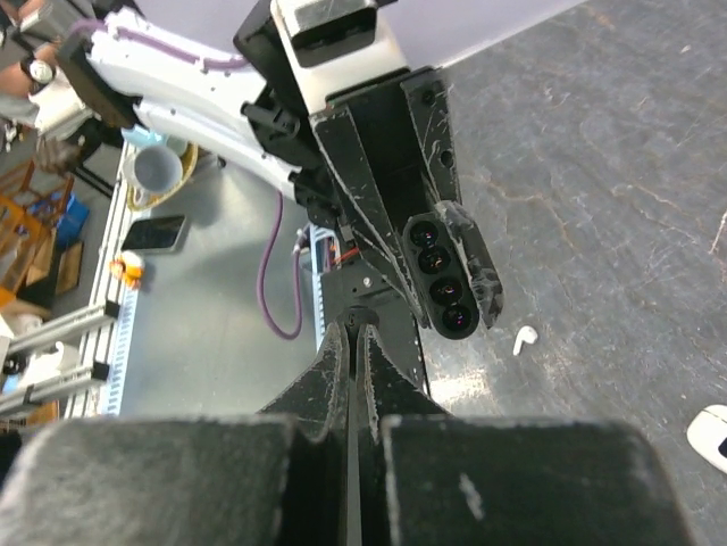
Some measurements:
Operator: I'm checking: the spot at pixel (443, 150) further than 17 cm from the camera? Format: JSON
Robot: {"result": true}
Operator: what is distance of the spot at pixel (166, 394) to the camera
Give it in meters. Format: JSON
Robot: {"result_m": 0.625}
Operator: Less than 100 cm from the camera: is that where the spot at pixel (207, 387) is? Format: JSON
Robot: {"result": true}
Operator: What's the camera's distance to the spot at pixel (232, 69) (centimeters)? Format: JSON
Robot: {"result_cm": 38.5}
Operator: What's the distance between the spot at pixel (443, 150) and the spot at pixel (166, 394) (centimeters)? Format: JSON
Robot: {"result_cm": 55.7}
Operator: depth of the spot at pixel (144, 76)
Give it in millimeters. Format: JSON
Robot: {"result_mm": 404}
